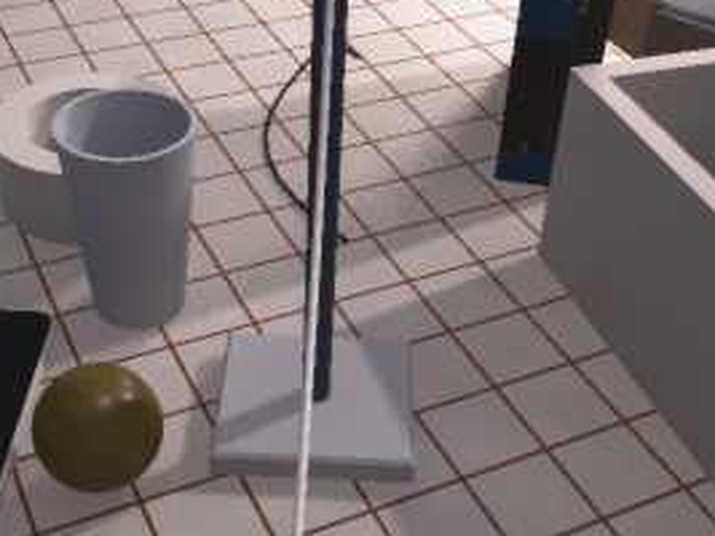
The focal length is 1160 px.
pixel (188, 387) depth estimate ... 57 centimetres
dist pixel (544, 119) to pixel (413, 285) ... 14 centimetres
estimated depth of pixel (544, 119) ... 70 centimetres
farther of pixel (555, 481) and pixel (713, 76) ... Pixel (713, 76)
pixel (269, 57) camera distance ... 84 centimetres
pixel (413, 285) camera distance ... 64 centimetres
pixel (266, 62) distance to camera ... 84 centimetres
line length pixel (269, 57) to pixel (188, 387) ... 35 centimetres
